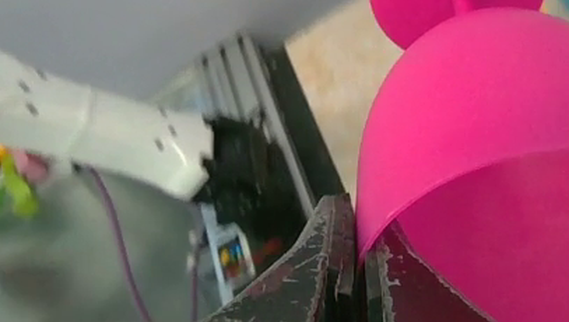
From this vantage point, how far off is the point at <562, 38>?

127 millimetres

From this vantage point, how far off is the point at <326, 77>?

756 millimetres

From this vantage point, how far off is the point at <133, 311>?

729 millimetres

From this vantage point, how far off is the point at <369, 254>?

105 millimetres

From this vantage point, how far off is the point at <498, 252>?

161 millimetres

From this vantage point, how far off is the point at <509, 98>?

110 millimetres

